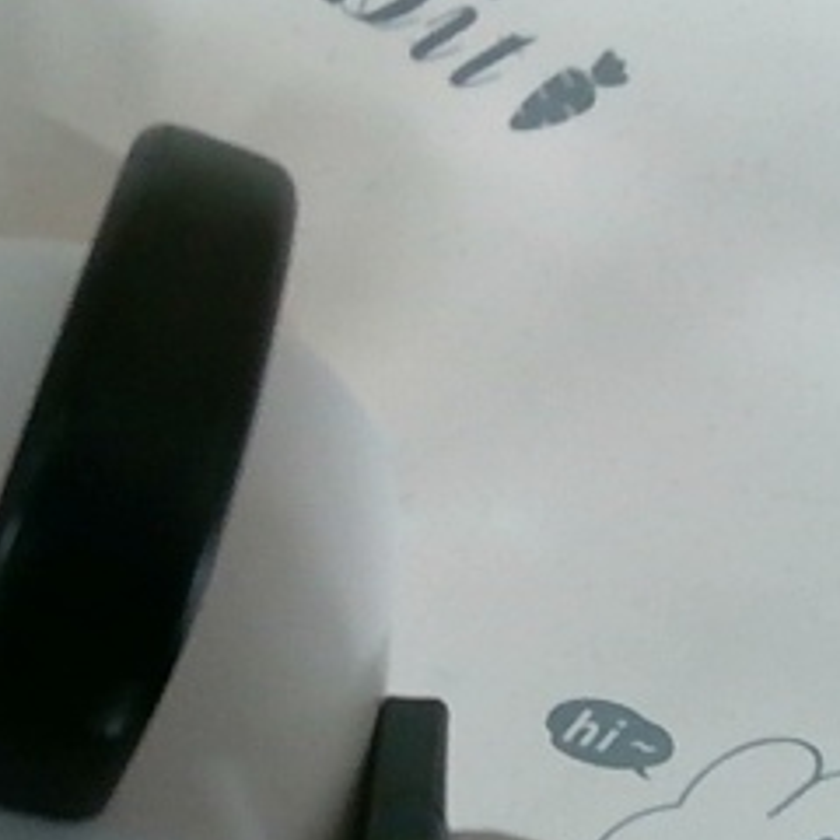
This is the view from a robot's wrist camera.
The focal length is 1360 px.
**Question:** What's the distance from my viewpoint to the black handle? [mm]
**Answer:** ~94 millimetres

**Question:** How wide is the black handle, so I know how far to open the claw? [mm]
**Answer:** ~15 millimetres

